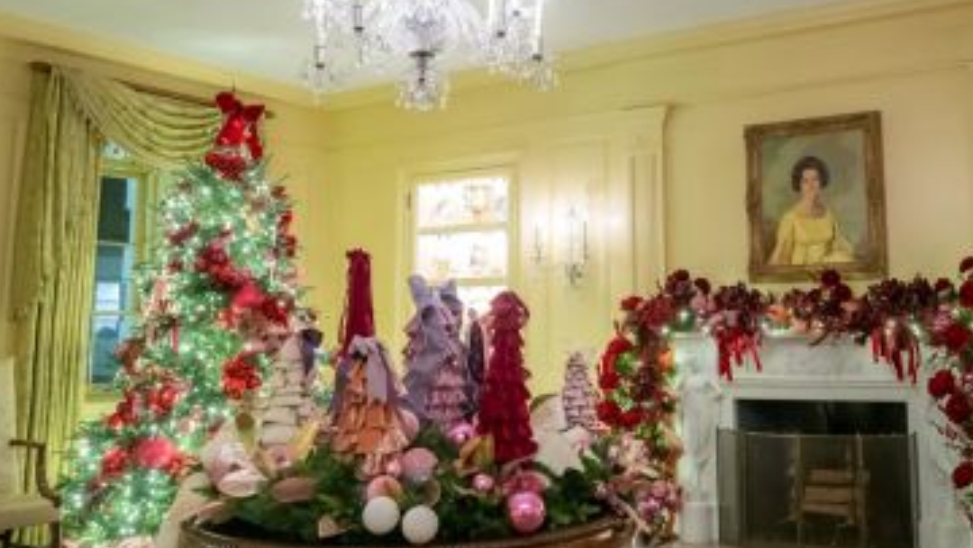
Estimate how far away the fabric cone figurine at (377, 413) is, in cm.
251.2
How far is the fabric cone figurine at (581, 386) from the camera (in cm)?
288.5
